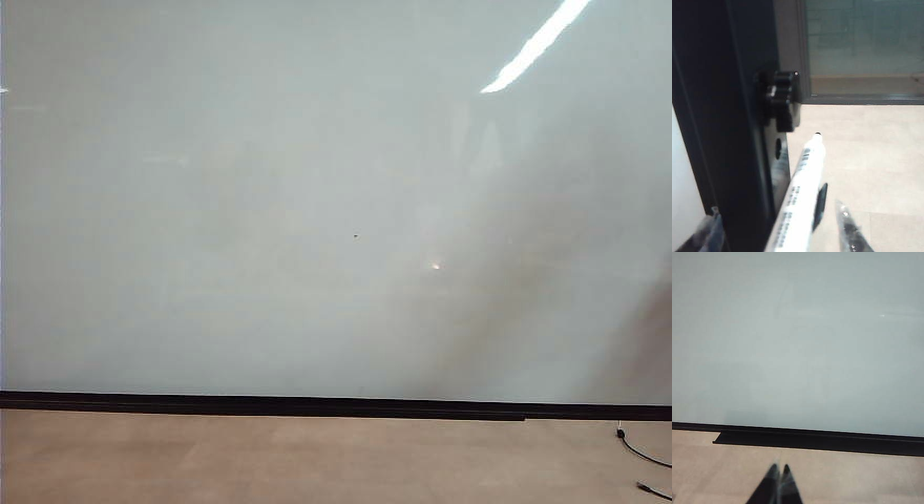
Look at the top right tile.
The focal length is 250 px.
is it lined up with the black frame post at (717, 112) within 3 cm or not No.
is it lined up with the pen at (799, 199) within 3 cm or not Yes.
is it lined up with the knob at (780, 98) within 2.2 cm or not No.
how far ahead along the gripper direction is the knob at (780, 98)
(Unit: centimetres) 1.8 cm.
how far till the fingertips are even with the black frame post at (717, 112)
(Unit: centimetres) 1.0 cm.
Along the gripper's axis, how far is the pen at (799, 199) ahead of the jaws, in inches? 0.7 in.
